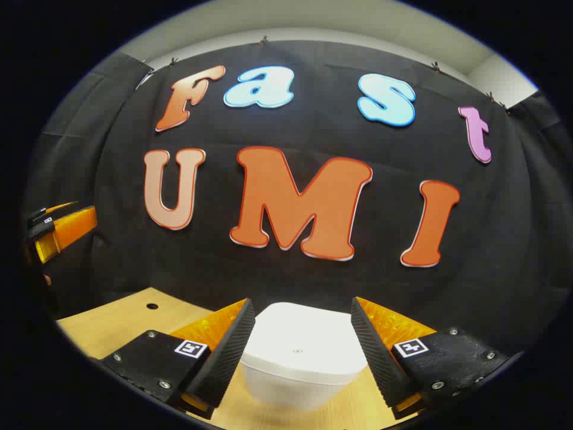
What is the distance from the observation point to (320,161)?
482 mm

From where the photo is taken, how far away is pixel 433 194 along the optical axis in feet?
1.44

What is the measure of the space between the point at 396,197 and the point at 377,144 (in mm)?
180

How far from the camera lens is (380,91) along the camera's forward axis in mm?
448

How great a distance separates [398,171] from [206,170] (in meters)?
0.56

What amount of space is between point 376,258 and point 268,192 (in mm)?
366

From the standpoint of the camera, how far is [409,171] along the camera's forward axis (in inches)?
17.63

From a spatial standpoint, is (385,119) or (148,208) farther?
(148,208)

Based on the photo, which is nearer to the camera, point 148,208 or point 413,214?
point 413,214

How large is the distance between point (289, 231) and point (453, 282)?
24.94 inches

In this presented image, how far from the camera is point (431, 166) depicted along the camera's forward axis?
0.43 meters

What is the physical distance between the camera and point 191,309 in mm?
606

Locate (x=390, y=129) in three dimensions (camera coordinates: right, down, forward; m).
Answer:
(0.298, -0.289, 0.450)

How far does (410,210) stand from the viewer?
0.46 metres

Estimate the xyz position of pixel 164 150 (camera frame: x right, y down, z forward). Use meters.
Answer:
(-0.458, -0.273, 0.566)

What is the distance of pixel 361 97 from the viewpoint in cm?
46.0
